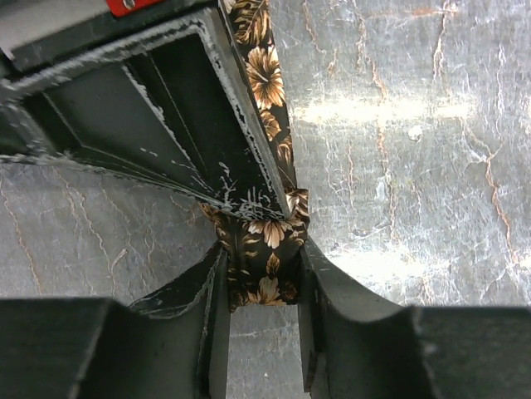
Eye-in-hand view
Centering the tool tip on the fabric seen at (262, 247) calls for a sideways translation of 0.1 centimetres left.
